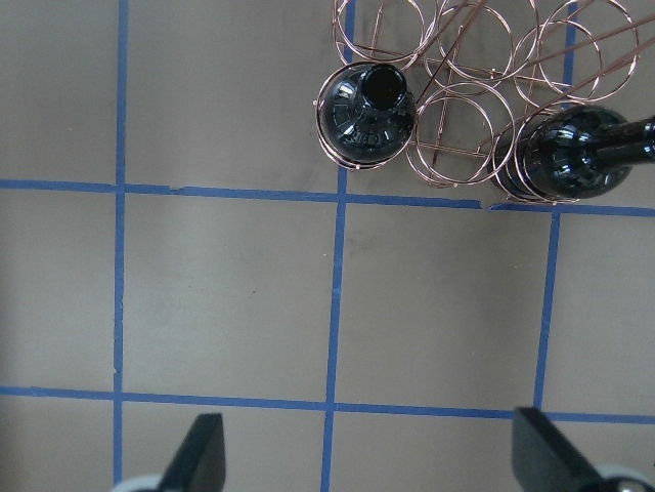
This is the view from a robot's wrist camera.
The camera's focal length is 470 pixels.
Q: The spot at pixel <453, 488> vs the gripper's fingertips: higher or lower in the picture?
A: In the picture, the spot at pixel <453, 488> appears lower than the gripper's fingertips.
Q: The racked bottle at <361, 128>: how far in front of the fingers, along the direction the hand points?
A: 0.189 m in the pointing direction.
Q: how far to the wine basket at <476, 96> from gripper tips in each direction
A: I'd say 0.144 m to the right, 0.185 m up and 0.365 m forward.
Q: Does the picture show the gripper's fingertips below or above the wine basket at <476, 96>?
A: The gripper's fingertips appear below the wine basket at <476, 96> in the picture.
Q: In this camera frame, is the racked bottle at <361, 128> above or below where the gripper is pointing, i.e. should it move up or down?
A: Go up.
